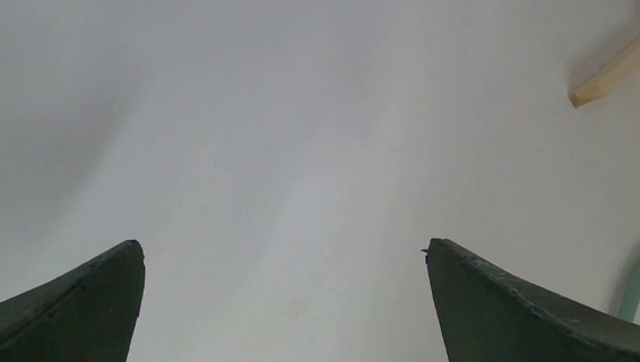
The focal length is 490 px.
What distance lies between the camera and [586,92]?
39.6cm

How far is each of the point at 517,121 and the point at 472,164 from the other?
2.46 inches

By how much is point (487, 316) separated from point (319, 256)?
0.160 m

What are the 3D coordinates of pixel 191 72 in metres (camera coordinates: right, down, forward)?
(-0.068, -0.057, 0.253)

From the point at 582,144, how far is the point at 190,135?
31.1cm

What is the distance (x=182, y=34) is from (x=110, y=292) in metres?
0.176

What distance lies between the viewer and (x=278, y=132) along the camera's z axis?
0.269m

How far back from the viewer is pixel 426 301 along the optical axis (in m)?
0.287

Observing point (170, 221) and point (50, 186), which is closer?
point (50, 186)

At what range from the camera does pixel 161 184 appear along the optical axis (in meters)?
0.231

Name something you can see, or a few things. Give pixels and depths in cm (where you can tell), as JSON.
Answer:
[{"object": "faintly ribbed bench", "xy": [262, 89], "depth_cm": 27.1}, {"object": "teal hanger", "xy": [638, 284]}]

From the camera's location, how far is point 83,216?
21.1cm

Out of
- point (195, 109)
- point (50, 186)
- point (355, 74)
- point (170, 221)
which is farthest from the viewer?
point (355, 74)

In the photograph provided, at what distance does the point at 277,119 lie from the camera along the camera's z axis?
0.271 meters

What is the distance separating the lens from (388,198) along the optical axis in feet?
0.961

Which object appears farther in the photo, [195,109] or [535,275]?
[535,275]

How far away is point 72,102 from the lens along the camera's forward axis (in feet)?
0.725

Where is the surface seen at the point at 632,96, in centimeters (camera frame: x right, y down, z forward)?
(27.5, -7.4, 44.6)
